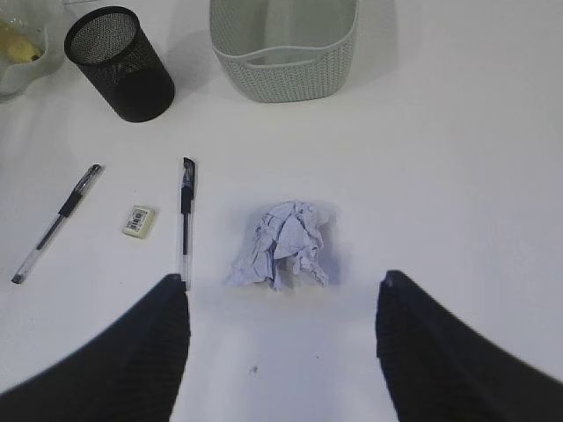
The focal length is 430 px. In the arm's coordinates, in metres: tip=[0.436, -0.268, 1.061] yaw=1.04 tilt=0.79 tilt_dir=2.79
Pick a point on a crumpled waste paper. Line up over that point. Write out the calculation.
Crumpled waste paper: at (281, 245)
Where the gripper would land: (330, 329)
Gap right in the picture ≈ -0.038 m
Gap up in the picture ≈ 0.071 m
Picture right, in the arm's axes = (cos(yaw), sin(yaw)) = (cos(1.04), sin(1.04)) = (0.506, 0.862)
Picture up, in the arm's axes = (-sin(yaw), cos(yaw)) = (-0.862, 0.506)
Move = gap right × picture right + gap up × picture up = -0.038 × (0.506, 0.862) + 0.071 × (-0.862, 0.506) = (-0.080, 0.003) m
New position = tip + move = (0.436, -0.268) + (-0.080, 0.003) = (0.356, -0.265) m
Distance to move = √((-0.080)² + 0.003²) = 0.080 m
Lined up before the move (within 0.02 m)? 0.080 ≥ 0.02, so no
